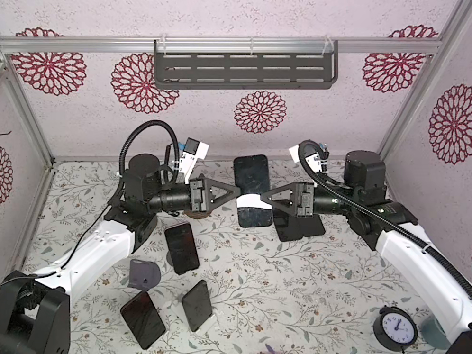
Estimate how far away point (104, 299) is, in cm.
91.8
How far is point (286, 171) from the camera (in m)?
1.208
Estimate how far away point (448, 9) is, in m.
0.896
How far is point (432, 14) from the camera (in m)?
0.910
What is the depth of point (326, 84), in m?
0.952
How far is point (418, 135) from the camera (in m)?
1.093
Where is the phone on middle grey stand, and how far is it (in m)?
(181, 246), 0.905 m
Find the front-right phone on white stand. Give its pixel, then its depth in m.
(196, 304), 0.932 m
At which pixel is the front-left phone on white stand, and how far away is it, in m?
(147, 325), 0.981 m
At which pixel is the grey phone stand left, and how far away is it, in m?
(144, 275), 0.906 m
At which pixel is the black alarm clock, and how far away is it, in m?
(394, 329), 0.838 m
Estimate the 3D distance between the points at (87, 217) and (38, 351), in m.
0.667
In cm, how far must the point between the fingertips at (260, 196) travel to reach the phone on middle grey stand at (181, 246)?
28.4
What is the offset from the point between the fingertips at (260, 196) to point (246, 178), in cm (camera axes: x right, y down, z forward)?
-2.8, -3.8, 0.5
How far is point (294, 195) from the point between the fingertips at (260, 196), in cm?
6.8
